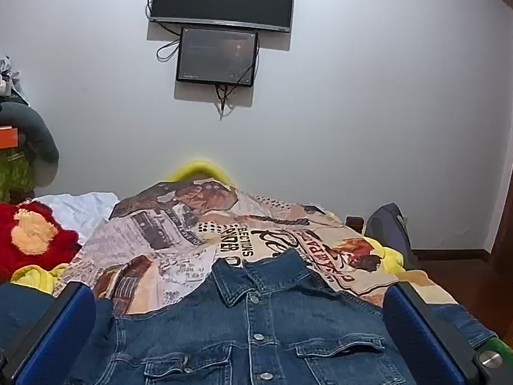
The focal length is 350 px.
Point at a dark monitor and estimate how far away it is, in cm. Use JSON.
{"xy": [211, 54], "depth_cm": 168.8}
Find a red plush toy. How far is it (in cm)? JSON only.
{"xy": [24, 234], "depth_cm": 71.1}
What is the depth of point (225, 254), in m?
0.750
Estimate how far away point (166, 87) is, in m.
1.794
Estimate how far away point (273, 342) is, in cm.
48.3
